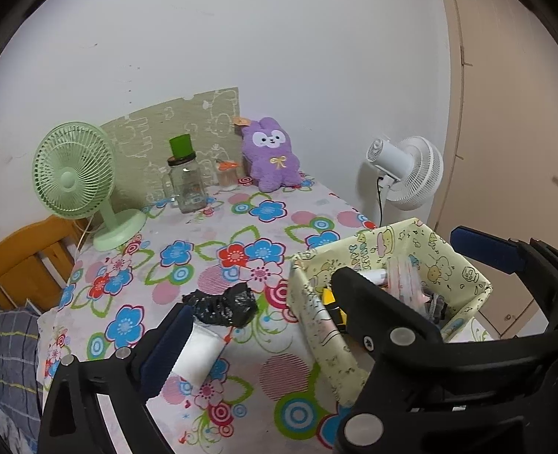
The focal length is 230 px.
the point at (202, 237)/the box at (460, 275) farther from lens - The point at (202, 237)
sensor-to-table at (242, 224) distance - 47.5 cm
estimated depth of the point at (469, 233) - 10.9 cm
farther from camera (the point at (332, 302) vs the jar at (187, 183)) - The jar at (187, 183)
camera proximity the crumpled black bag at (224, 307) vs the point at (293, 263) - The point at (293, 263)
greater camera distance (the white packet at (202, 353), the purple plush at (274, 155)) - The purple plush
